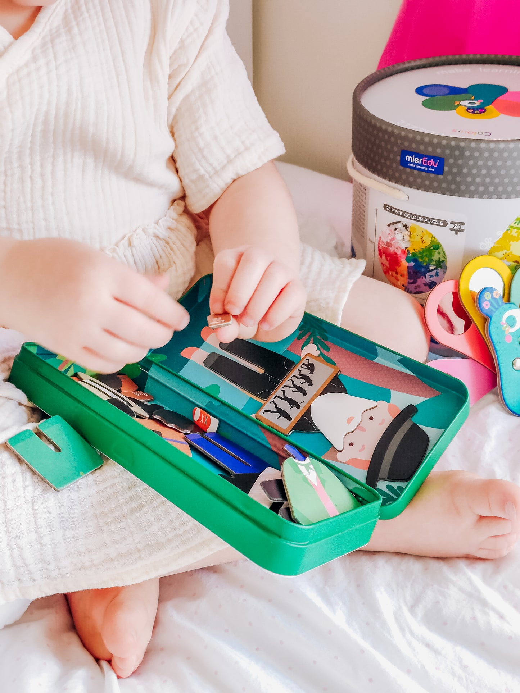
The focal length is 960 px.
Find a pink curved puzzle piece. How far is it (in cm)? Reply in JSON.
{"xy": [455, 341], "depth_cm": 56.4}
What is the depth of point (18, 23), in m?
0.49
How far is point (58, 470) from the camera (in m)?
0.46
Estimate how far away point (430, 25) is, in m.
0.66
